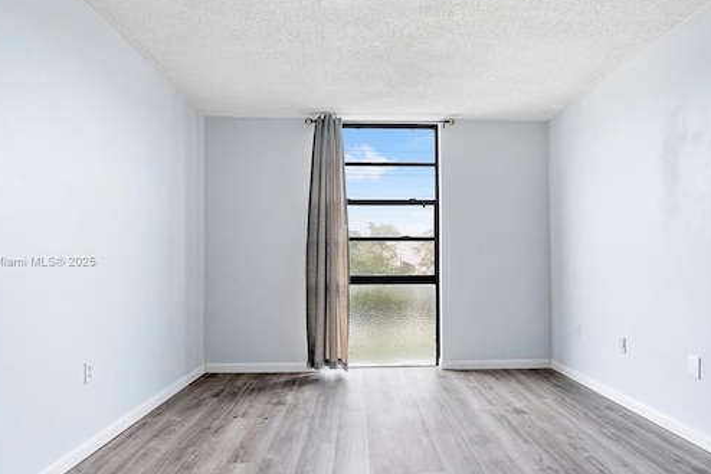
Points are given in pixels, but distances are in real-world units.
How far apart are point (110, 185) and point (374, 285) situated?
2.55 m

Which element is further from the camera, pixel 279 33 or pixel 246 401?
pixel 246 401

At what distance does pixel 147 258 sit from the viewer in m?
3.38

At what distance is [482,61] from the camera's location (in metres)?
3.36

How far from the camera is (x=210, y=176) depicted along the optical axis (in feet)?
15.3

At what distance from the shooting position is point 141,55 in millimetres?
3350

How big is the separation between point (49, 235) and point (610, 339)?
3660 mm

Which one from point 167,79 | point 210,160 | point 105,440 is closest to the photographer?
point 105,440

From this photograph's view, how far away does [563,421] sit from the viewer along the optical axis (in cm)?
298

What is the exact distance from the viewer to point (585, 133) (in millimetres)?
4021

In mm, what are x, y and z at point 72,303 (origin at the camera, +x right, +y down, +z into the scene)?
(-1430, 340, 2482)

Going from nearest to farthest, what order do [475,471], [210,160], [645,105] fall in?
[475,471] → [645,105] → [210,160]

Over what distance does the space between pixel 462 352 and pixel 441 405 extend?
50.2 inches

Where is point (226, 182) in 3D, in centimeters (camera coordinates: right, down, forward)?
(-121, -51, 465)

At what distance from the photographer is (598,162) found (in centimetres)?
380

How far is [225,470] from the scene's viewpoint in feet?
7.68

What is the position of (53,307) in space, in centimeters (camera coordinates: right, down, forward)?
(-143, 34, 234)

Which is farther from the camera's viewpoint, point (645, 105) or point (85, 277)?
point (645, 105)

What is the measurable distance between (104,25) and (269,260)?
7.60ft

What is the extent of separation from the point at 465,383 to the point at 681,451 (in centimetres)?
175

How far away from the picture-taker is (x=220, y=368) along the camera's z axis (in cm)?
451

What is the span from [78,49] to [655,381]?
12.7 feet

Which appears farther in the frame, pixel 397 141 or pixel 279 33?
pixel 397 141
